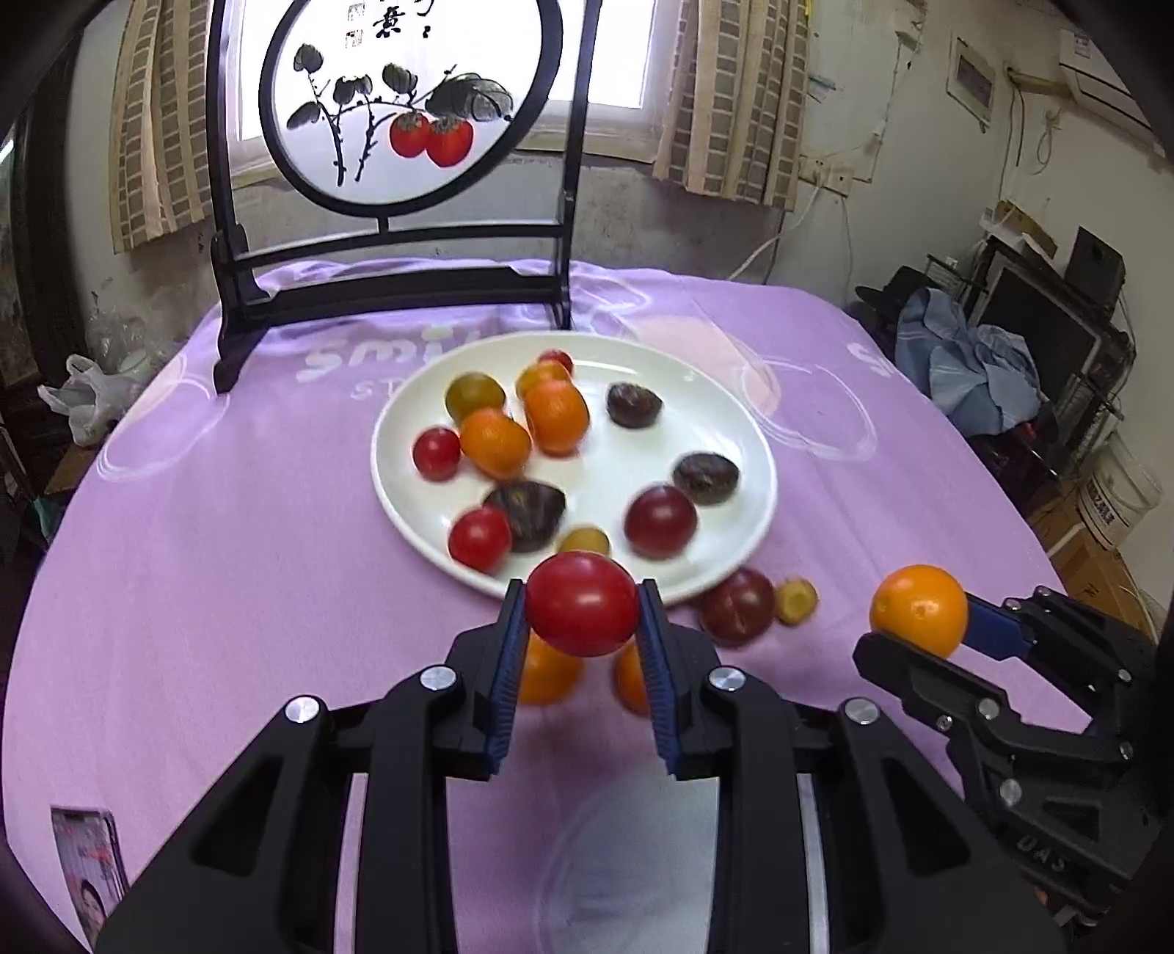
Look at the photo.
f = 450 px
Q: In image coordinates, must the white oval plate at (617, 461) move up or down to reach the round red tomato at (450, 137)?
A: up
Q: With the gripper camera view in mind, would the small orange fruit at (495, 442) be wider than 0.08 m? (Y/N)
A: N
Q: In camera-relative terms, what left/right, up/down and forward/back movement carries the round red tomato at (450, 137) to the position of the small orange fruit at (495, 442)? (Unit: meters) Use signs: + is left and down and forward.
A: (-0.057, +0.256, -0.019)
